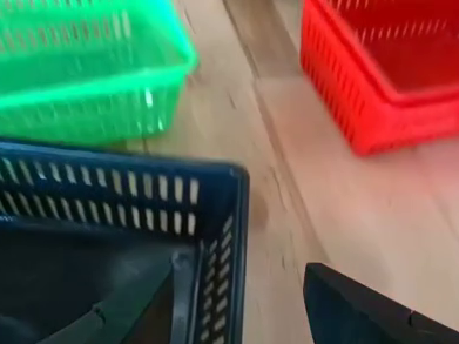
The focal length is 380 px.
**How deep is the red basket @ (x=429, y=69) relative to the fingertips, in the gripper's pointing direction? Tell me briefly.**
19.3 centimeters or so.

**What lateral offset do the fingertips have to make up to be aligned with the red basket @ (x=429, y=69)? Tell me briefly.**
Best guess: 14.5 centimeters to the right.

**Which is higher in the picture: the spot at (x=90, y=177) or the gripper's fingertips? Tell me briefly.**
The spot at (x=90, y=177) is higher in the picture.

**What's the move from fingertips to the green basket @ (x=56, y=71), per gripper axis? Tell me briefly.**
The fingertips need to go 11.5 centimeters to the left, 6.0 centimeters up and 17.5 centimeters forward.

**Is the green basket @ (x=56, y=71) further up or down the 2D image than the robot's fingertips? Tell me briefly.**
The green basket @ (x=56, y=71) is further up in the 2D image.

